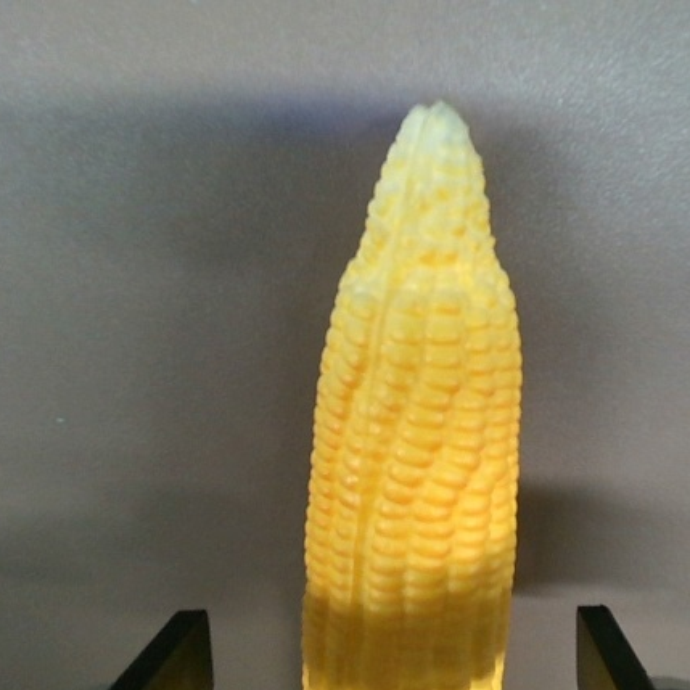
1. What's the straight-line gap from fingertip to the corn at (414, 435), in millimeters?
73
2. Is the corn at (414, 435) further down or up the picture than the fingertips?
up
